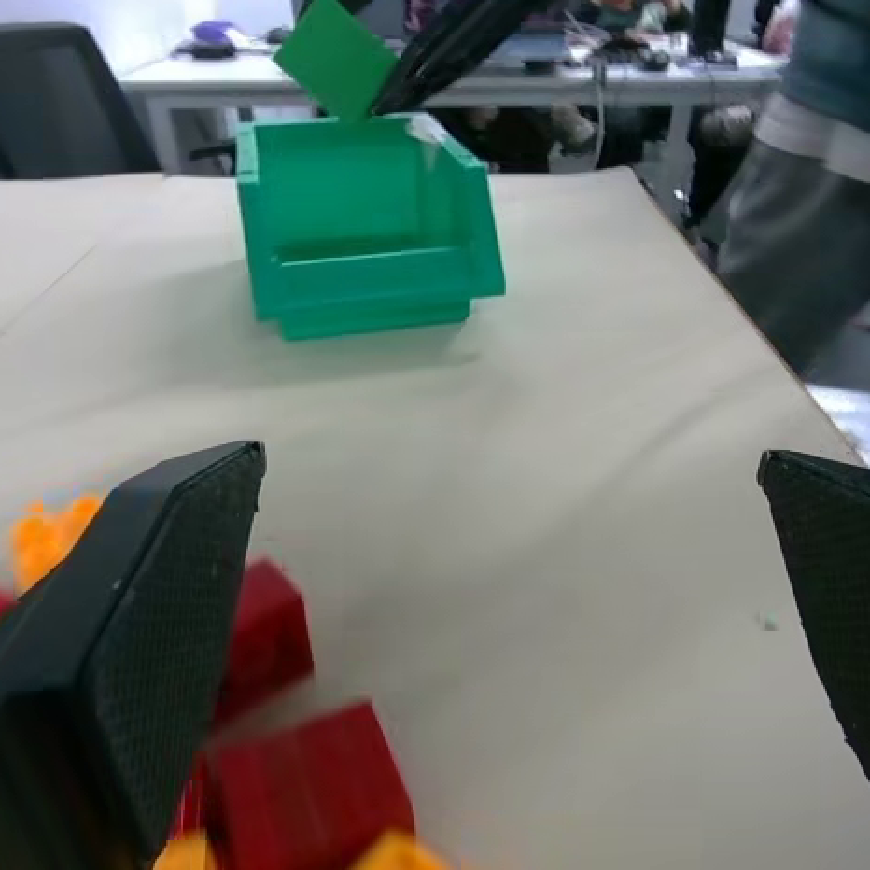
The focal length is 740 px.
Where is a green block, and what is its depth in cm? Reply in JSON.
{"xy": [413, 211], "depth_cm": 46.9}
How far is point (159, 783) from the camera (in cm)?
6.7
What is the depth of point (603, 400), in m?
0.336
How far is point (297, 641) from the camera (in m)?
0.196
